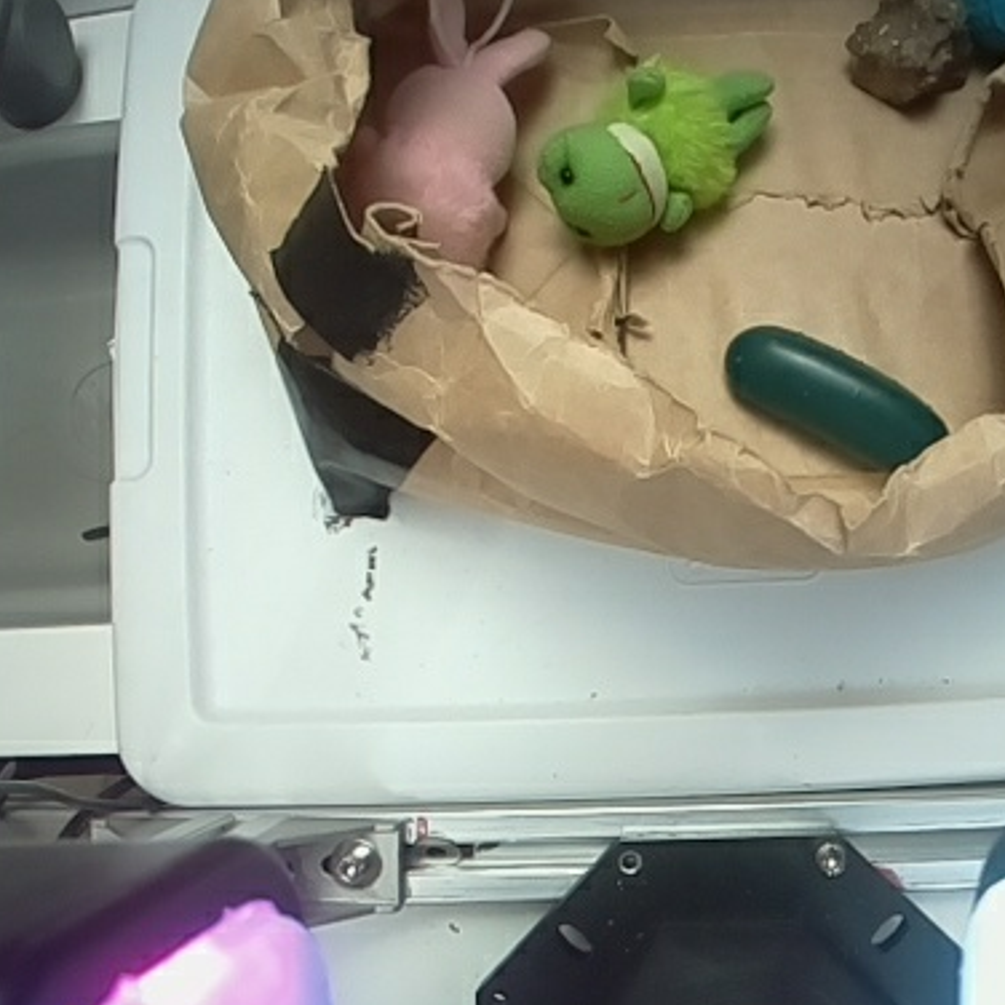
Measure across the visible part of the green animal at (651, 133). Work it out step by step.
Real size ≈ 4.2 cm
Edge pixels: (615, 91), (713, 205)
Size in pixels = √((713 − 615)² + (205 − 91)²) = 150 px
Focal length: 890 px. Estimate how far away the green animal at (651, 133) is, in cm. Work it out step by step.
Depth = focal length × real size ÷ size in pixels = 890 × 4.2 ÷ 150 = 24.9 cm
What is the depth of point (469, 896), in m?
0.269
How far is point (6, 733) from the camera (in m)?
0.289
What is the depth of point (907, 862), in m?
0.263
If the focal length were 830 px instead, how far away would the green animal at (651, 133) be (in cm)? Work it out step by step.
Depth = focal length × real size ÷ size in pixels = 830 × 4.2 ÷ 150 = 23.2 cm
